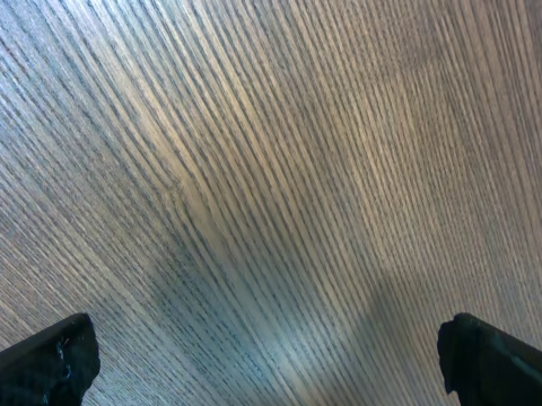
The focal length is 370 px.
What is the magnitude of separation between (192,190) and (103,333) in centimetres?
5.7

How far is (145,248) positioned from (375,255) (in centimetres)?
8.0

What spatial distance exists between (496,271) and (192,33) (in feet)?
0.477

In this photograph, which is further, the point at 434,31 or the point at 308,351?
the point at 308,351

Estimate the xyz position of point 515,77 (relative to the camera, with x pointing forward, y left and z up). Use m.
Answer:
(0.124, -0.084, 0.043)

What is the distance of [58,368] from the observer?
80 mm

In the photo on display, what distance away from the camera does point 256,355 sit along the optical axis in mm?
136

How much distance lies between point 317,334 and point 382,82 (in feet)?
0.304

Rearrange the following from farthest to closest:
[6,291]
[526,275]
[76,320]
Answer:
[526,275] > [6,291] > [76,320]

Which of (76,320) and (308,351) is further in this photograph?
(308,351)

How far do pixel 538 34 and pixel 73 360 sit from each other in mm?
169

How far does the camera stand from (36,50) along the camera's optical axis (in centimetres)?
9.2

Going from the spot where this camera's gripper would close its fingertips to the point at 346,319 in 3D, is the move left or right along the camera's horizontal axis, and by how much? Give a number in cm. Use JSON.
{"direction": "right", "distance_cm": 2.9}

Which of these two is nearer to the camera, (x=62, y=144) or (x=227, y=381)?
(x=62, y=144)

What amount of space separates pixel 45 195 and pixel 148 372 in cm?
6.9

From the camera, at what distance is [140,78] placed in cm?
9.9

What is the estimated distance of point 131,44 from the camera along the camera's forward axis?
0.096 m

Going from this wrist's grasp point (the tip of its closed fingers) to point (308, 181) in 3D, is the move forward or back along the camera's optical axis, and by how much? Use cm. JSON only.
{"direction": "forward", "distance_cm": 2.4}

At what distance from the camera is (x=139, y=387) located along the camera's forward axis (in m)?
0.129

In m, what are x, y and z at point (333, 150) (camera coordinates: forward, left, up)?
(0.118, -0.020, 0.017)

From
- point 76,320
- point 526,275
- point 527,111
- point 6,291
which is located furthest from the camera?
point 526,275

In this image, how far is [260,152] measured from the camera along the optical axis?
0.369ft

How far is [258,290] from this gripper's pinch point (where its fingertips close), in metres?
0.033

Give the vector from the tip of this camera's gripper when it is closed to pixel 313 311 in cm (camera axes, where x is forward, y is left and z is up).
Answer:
(4.0, -1.5, -0.6)

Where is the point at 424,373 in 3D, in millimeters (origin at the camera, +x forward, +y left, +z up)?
(159, -67, -75)

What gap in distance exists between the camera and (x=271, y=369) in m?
0.139

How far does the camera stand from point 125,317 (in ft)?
0.393
